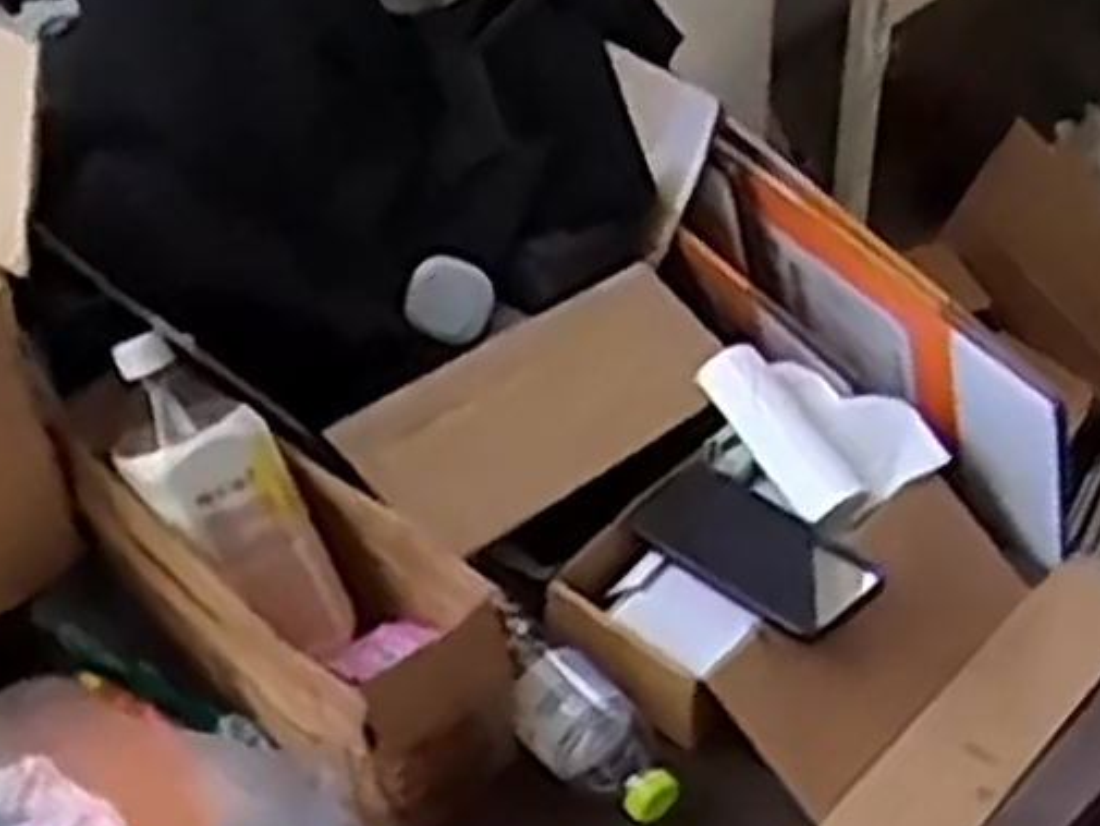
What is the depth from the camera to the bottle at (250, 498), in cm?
95.0
